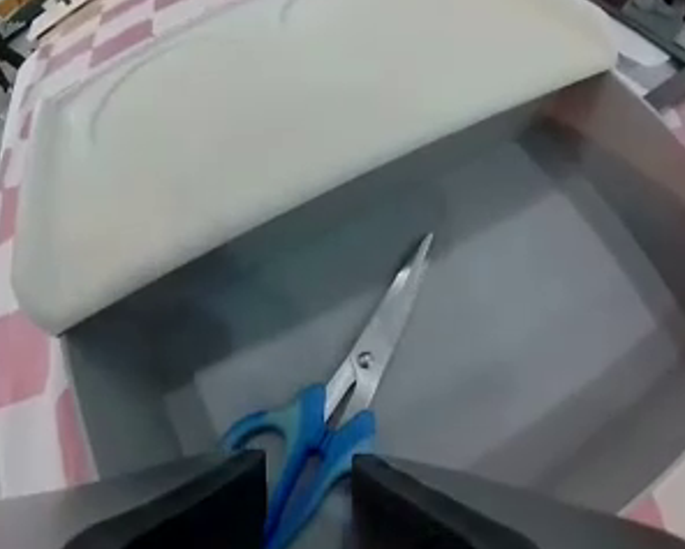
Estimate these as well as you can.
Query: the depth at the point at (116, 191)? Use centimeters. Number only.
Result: 11.1
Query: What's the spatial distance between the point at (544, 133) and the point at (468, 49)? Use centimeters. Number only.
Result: 8.3
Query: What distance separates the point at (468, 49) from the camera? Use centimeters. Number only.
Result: 12.3
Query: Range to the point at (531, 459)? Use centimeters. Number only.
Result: 12.0
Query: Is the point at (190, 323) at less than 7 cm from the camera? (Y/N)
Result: N
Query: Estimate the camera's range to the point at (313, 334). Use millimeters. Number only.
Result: 152
